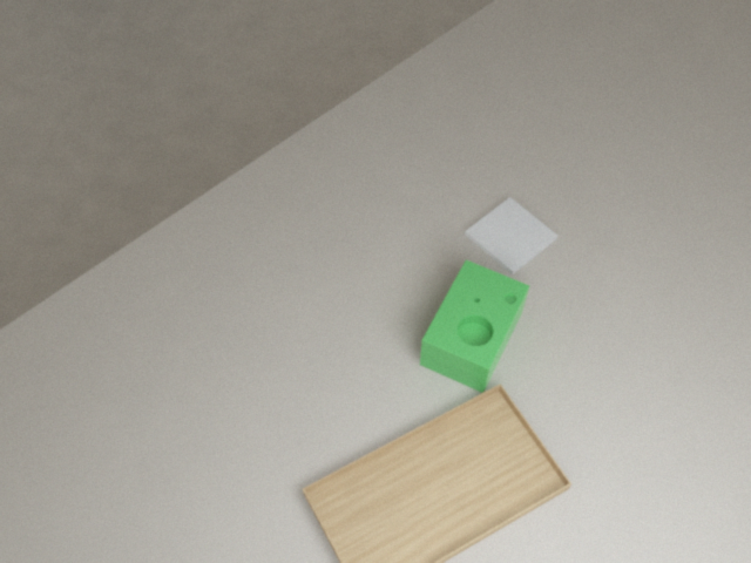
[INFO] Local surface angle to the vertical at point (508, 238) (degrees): 90 deg
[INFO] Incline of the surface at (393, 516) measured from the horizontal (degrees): 0 deg
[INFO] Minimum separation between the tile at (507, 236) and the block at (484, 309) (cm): 4.2 cm
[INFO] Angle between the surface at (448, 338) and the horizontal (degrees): 0 deg
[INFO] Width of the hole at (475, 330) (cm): 3.7 cm
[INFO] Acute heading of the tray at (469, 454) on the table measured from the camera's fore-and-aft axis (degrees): 60 deg
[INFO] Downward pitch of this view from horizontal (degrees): 57 deg
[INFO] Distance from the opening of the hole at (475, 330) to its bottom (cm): 1.7 cm
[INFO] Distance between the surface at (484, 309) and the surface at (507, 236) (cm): 14.5 cm
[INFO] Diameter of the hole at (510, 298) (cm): 1.3 cm
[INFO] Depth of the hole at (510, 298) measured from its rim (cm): 0.4 cm
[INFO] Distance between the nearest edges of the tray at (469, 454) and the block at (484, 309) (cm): 0.5 cm
